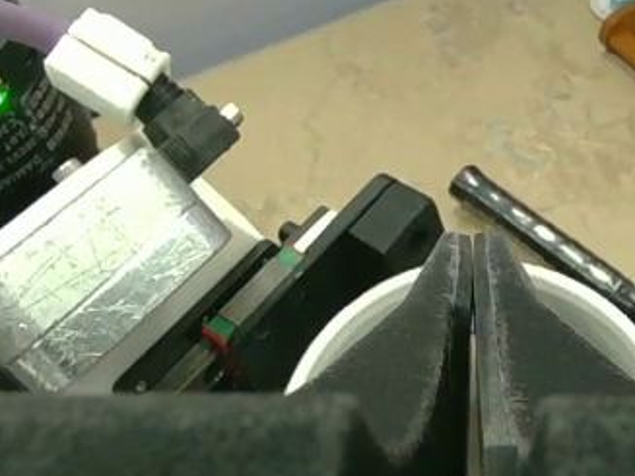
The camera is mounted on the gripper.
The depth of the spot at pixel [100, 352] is 6.0 in.
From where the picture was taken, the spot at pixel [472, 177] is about 24.7 in away.
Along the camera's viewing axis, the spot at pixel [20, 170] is 9.0 in out.
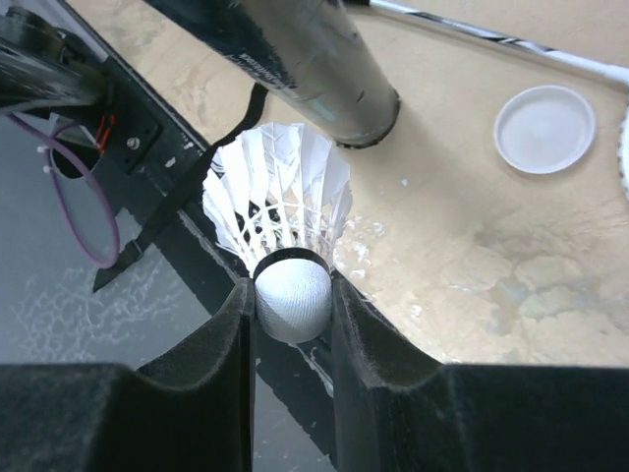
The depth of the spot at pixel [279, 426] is 15.6 in.
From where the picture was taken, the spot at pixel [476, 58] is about 13.9 in away.
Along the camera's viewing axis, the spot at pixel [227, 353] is 3.2 in out.
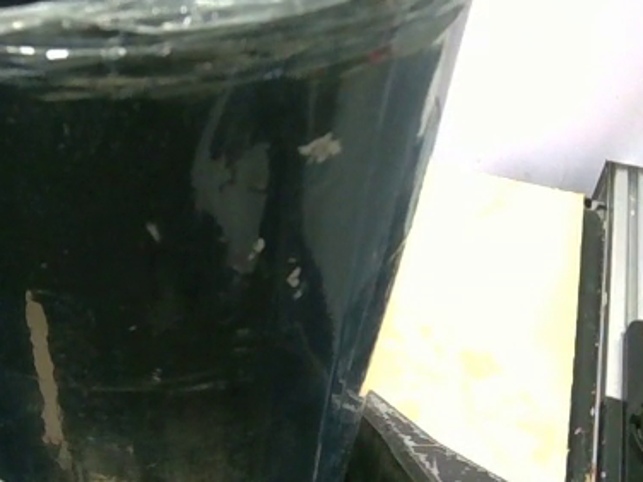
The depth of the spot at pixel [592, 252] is 24.1 in.
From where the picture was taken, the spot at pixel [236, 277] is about 2.5 in away.
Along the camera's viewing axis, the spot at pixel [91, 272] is 2.3 in out.
